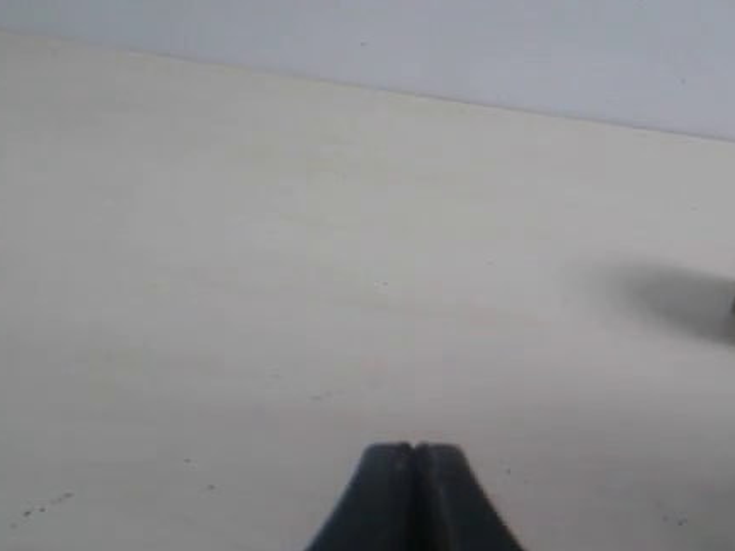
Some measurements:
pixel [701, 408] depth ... 40.2 cm
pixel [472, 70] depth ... 65.5 cm
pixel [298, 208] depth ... 50.9 cm
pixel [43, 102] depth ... 57.6 cm
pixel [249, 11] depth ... 64.1 cm
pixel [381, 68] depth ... 65.9 cm
